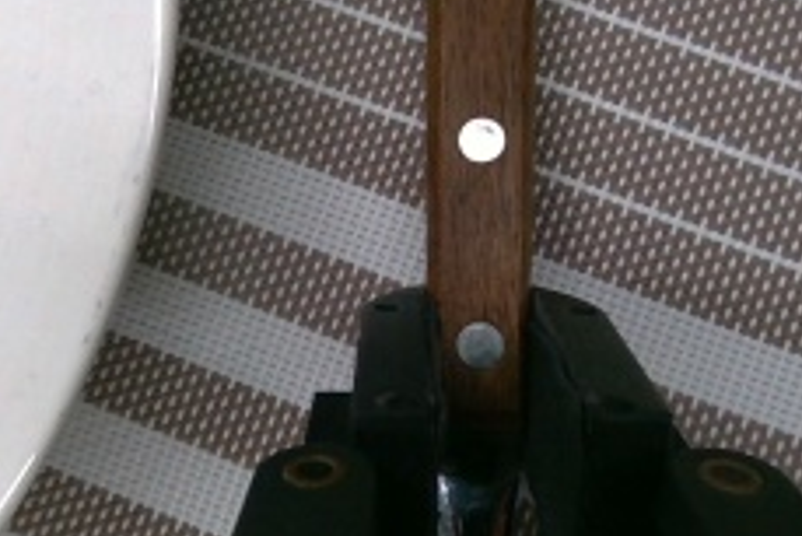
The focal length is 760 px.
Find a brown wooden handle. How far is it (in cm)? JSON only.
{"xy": [502, 15], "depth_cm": 8.4}
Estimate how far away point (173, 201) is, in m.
0.116
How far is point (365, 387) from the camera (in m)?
0.074
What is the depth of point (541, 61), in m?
0.114
